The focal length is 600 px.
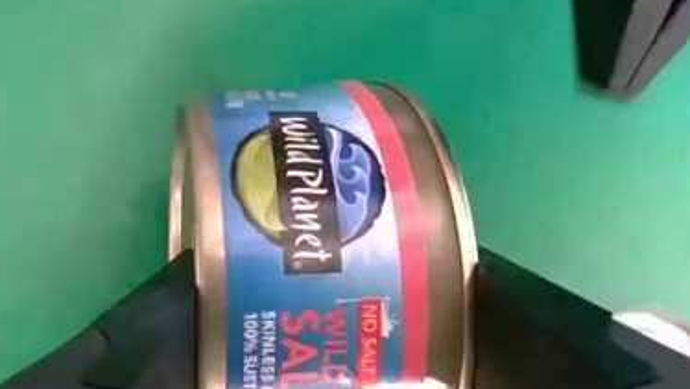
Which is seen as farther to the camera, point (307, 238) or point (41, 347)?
point (41, 347)

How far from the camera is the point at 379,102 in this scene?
0.108m

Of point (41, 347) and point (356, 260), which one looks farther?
point (41, 347)

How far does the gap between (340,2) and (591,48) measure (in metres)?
0.096

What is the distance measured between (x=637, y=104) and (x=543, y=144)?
0.178 feet

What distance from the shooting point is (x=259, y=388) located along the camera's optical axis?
8.7cm

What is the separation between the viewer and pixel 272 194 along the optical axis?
3.57 inches

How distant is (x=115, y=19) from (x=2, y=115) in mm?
43

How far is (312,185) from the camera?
0.092 metres

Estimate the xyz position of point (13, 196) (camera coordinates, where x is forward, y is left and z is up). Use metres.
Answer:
(0.150, 0.088, -0.001)

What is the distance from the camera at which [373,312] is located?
0.294ft

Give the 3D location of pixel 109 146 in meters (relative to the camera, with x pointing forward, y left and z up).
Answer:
(0.163, 0.067, 0.014)

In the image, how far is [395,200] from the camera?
9.5cm

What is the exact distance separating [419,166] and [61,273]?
0.105 m

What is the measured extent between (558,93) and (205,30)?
136 mm

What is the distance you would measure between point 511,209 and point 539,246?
1.6 cm

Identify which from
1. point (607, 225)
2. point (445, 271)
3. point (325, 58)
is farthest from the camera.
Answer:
point (607, 225)

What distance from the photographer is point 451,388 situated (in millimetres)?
95

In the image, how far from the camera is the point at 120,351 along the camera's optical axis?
66 mm

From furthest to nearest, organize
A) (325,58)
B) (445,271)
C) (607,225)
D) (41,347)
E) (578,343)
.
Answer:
(607,225) > (325,58) > (41,347) > (445,271) > (578,343)

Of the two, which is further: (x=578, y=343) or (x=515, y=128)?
(x=515, y=128)

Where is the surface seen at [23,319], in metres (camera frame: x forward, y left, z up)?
(0.146, 0.082, -0.032)

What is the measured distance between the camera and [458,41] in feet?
0.728
